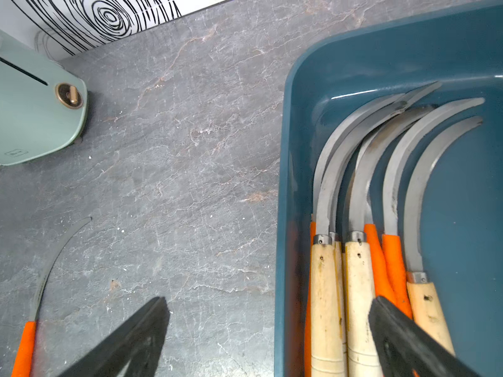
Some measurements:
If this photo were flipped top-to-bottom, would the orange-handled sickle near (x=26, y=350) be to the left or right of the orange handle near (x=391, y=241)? left
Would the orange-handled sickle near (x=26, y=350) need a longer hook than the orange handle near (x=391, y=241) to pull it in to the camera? yes
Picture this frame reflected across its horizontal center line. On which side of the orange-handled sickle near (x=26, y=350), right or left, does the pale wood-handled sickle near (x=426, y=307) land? right
